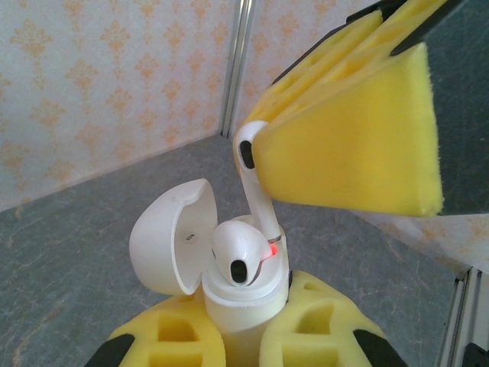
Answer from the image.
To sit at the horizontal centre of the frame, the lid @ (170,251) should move right.
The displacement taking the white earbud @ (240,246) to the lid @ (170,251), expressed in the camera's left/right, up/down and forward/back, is 18 millimeters to the left, 2 millimeters down and 5 millimeters forward.
